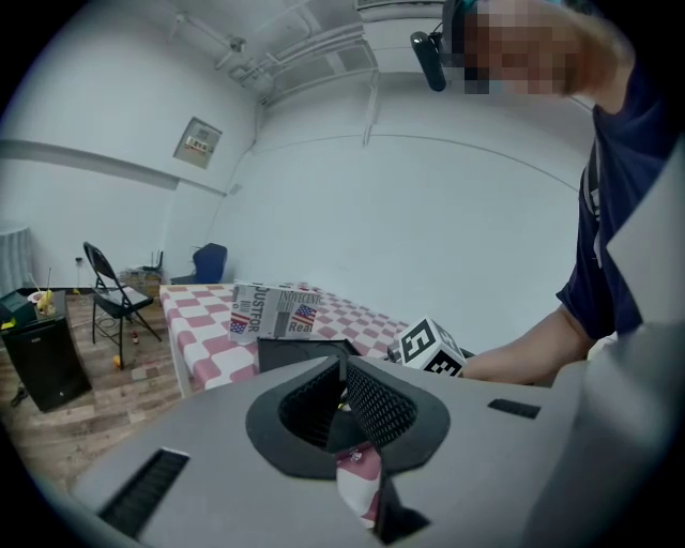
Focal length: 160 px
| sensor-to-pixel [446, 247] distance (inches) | 36 |
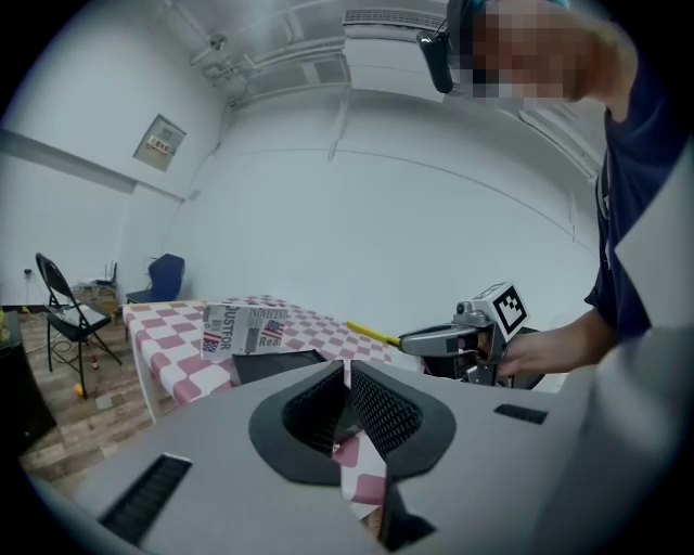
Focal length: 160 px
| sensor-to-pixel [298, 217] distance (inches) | 50 |
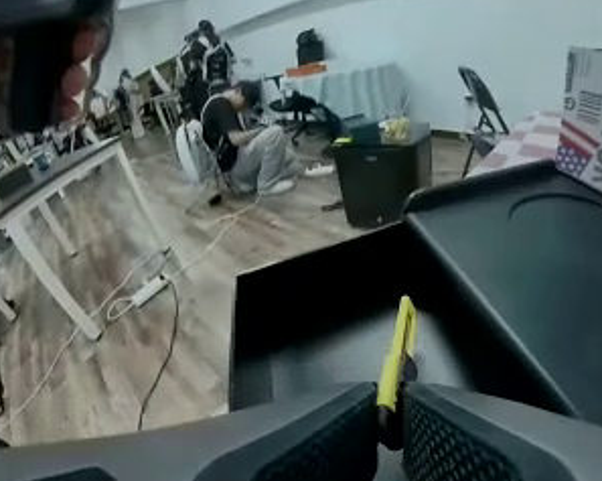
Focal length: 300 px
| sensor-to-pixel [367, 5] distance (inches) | 91 |
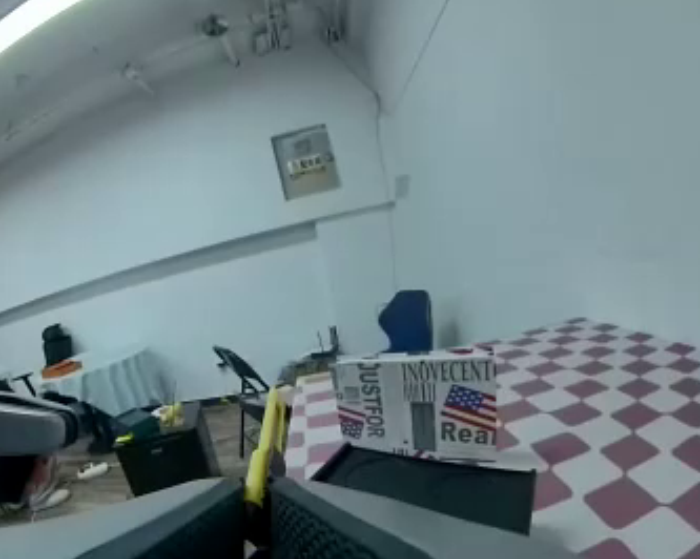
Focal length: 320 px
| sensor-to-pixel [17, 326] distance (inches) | 88 |
